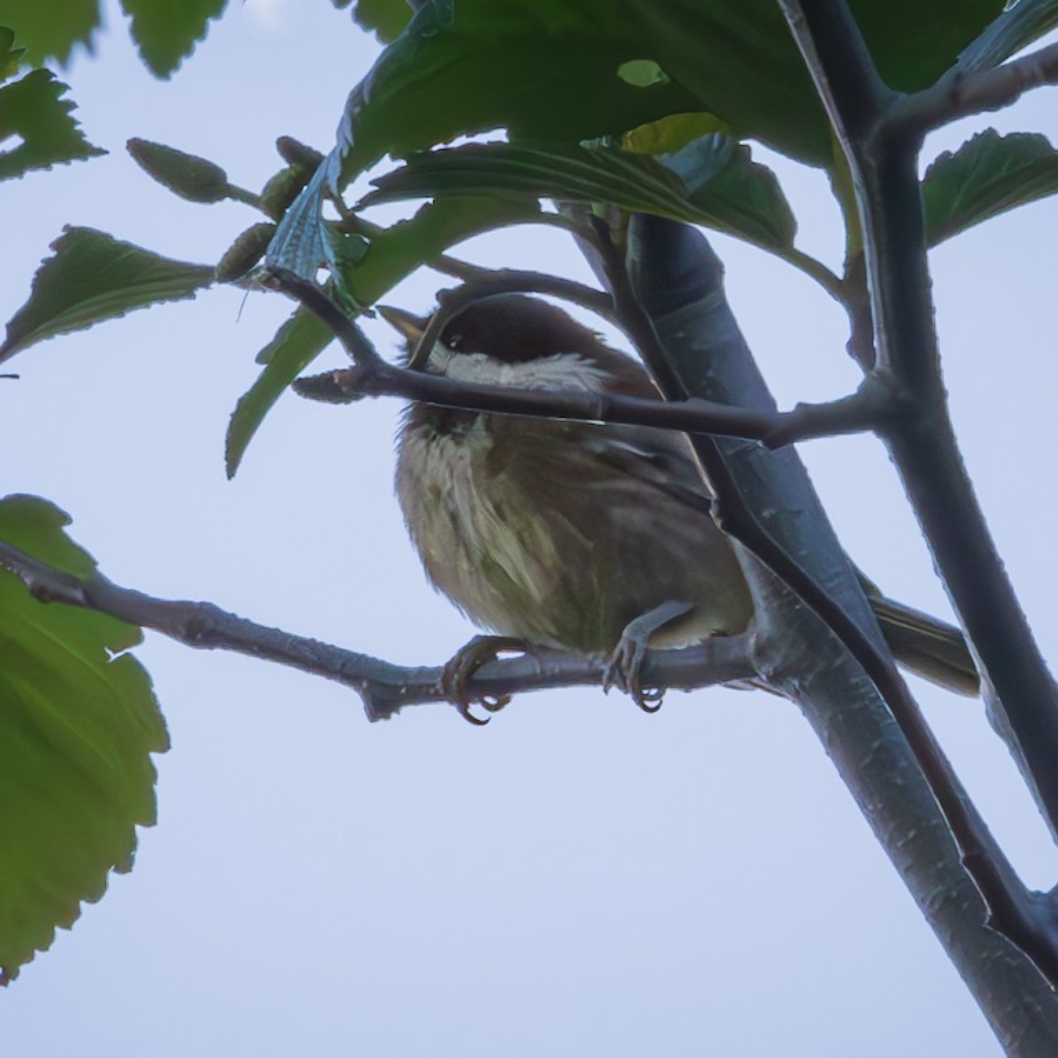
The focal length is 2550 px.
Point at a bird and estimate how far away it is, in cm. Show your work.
Location: (578, 513)
Edge pixels: (380, 309), (975, 691)
Apparent size = √((975 − 380)² + (691 − 309)²) = 707 px
Physical size ≈ 12.0 cm
Distance from the camera = focal length × physical size ÷ apparent size = 2550 × 12.0 ÷ 707 = 43.3 cm
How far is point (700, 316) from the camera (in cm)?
27.1
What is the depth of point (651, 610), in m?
0.427
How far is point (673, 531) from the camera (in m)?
0.429
